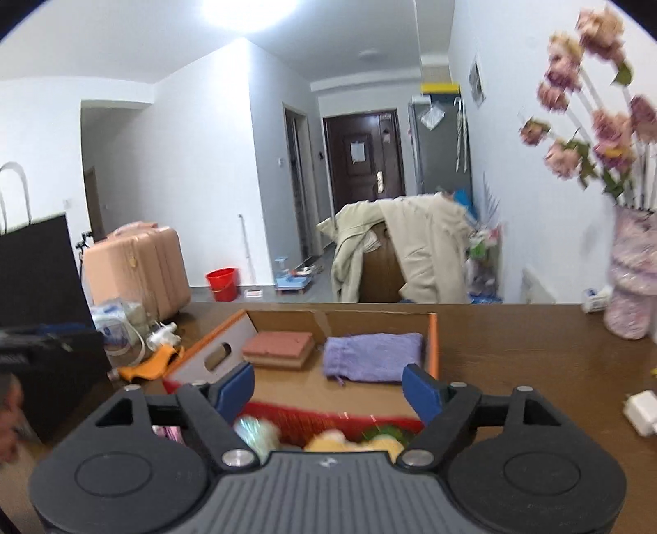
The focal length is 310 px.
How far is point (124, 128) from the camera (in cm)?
275.7
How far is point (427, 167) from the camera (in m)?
2.63
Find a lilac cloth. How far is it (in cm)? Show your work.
Location: (370, 356)
Edge pixels: (323, 357), (421, 357)
Span in the image = 421 − 323 = 98 px
Real span ≈ 13.7 cm
Distance from the camera = focal length × real span ÷ span in the image = 310 × 13.7 ÷ 98 = 43.3 cm
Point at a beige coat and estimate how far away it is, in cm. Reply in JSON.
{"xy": [430, 230], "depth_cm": 103.1}
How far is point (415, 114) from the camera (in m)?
2.43
